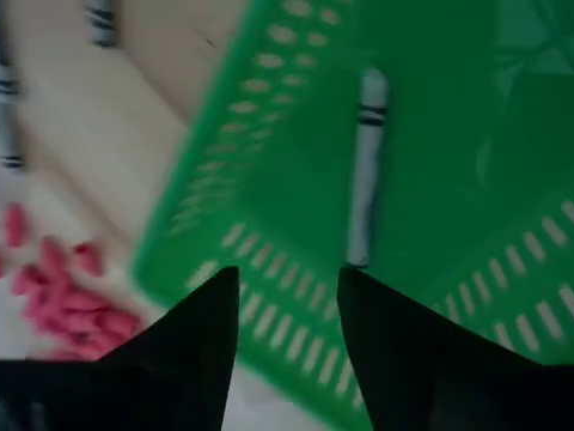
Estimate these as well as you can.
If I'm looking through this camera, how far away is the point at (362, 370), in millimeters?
90

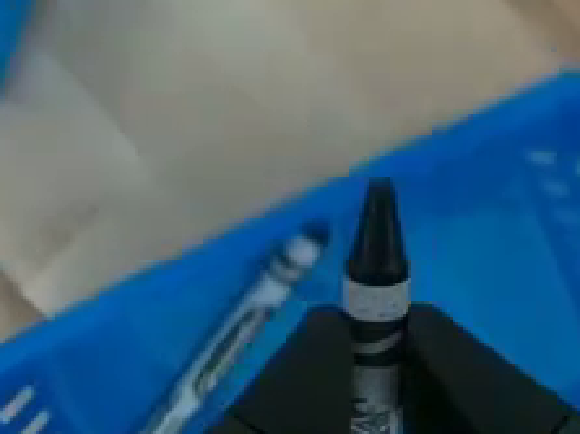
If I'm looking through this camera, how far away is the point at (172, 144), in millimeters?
194

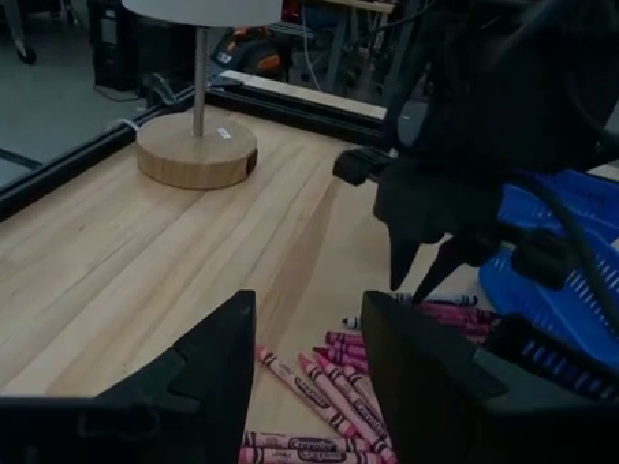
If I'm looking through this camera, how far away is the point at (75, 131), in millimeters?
2269

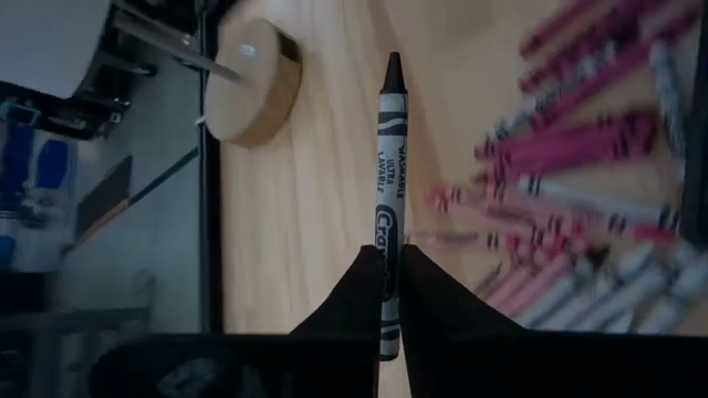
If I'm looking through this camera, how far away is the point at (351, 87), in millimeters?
322

